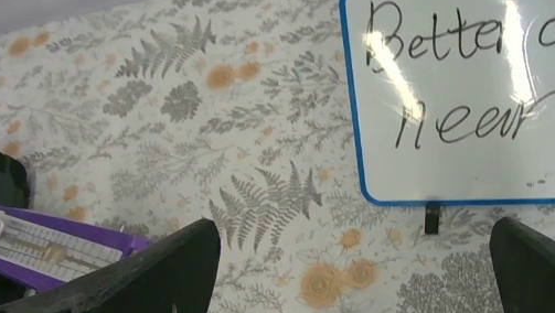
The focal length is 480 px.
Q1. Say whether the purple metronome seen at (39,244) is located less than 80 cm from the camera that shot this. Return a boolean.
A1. True

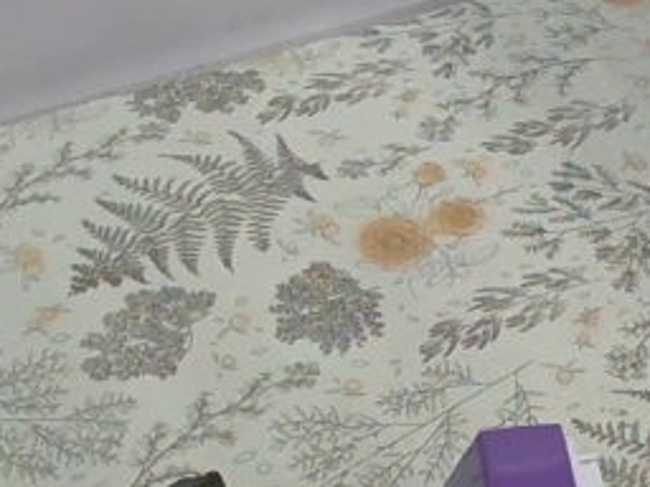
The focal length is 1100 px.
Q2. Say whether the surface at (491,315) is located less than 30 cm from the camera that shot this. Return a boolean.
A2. False

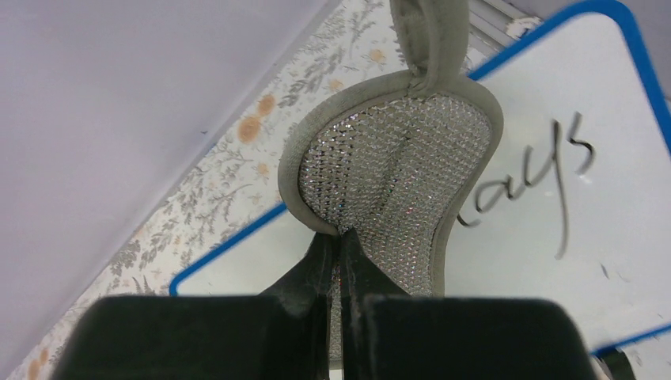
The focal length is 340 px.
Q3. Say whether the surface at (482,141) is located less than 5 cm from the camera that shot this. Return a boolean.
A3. False

